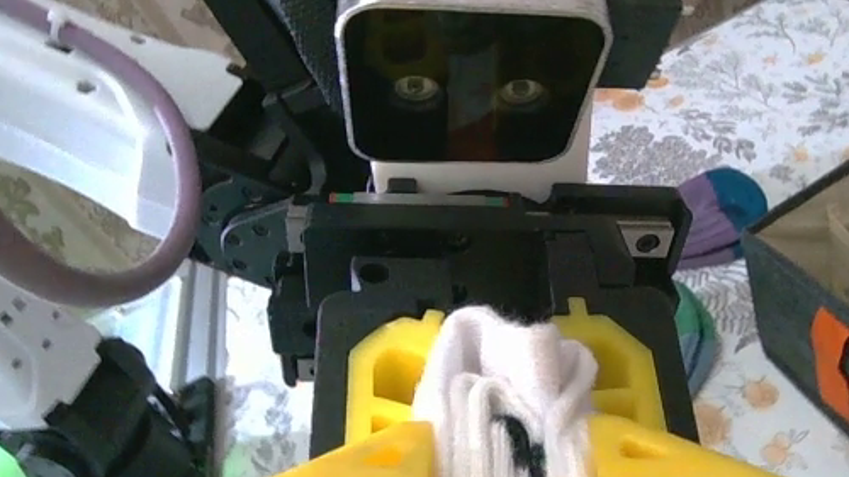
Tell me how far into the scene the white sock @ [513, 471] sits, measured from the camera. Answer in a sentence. I'd estimate 8.2 centimeters.
